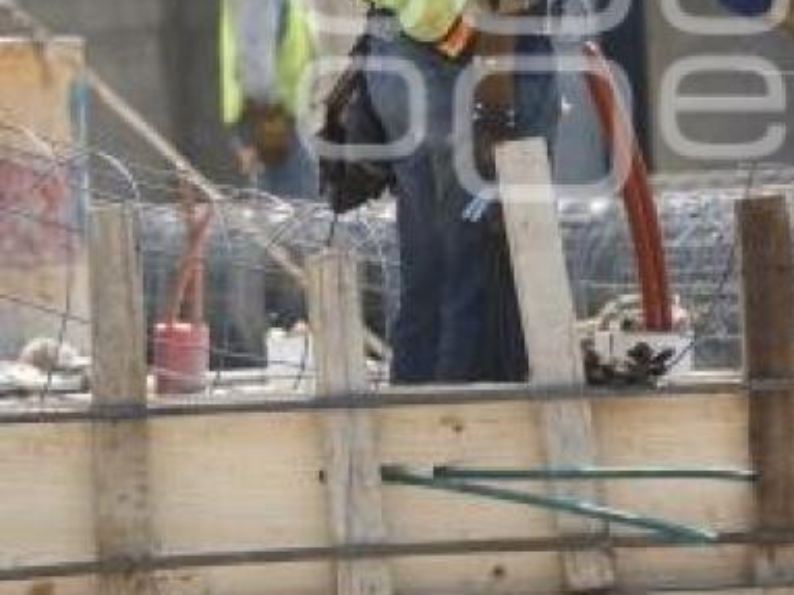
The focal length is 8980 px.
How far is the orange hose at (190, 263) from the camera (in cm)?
2317.2
